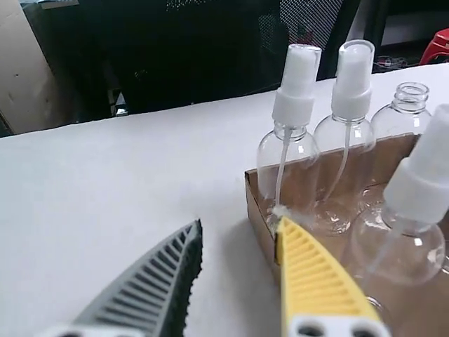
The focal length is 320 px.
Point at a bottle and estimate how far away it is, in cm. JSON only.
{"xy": [345, 130], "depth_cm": 20.4}
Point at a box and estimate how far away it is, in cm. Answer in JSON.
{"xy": [423, 312], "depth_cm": 20.8}
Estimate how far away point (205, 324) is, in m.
0.213
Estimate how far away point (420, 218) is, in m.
0.131
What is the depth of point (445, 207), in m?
0.128
